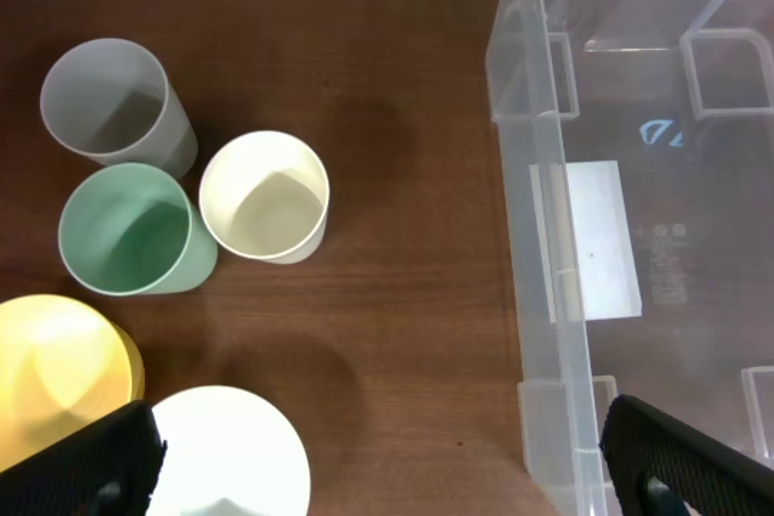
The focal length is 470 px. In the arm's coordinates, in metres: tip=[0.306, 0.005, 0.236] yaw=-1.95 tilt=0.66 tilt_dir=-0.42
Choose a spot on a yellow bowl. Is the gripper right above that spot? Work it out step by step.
Yellow bowl: pixel (39, 370)
Where the gripper would land: (375, 376)
Gap right in the image ~ -0.238 m
Gap up in the image ~ 0.002 m
Image right, in the arm's axes = (cos(yaw), sin(yaw)) = (cos(-1.95), sin(-1.95)) = (-0.370, -0.929)
Image up, in the arm's axes = (-sin(yaw), cos(yaw)) = (0.929, -0.370)
Move = gap right * image right + gap up * image up = -0.238 * (-0.370, -0.929) + 0.002 * (0.929, -0.370) = (0.090, 0.220) m
Target = tip + move = (0.306, 0.005) + (0.090, 0.220) = (0.396, 0.225) m
Length of the move = sqrt(0.090**2 + 0.220**2) = 0.238 m
Lined up (within 0.02 m)? 0.238 >= 0.02, so no
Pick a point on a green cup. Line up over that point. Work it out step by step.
Green cup: pixel (135, 242)
Where the gripper would land: (375, 376)
Gap right in the image ~ -0.174 m
Gap up in the image ~ 0.092 m
Image right, in the arm's axes = (cos(yaw), sin(yaw)) = (cos(-1.95), sin(-1.95)) = (-0.370, -0.929)
Image up, in the arm's axes = (-sin(yaw), cos(yaw)) = (0.929, -0.370)
Move = gap right * image right + gap up * image up = -0.174 * (-0.370, -0.929) + 0.092 * (0.929, -0.370) = (0.150, 0.128) m
Target = tip + move = (0.306, 0.005) + (0.150, 0.128) = (0.456, 0.133) m
Length of the move = sqrt(0.150**2 + 0.128**2) = 0.197 m
Lined up to begin with (within 0.02 m)? 0.197 >= 0.02, so no
